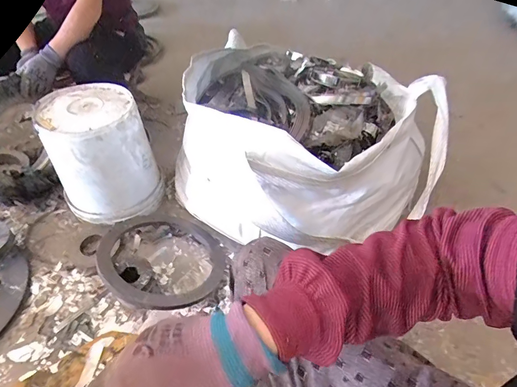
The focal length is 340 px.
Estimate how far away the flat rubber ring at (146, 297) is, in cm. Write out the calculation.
Opposite edges: (95, 262), (226, 262)
True span: about 37.7 cm
Span in pixels = 226 - 95 = 131 px
Depth = focal length * true span / span in pixels = 340 * 37.7 / 131 = 97.8 cm
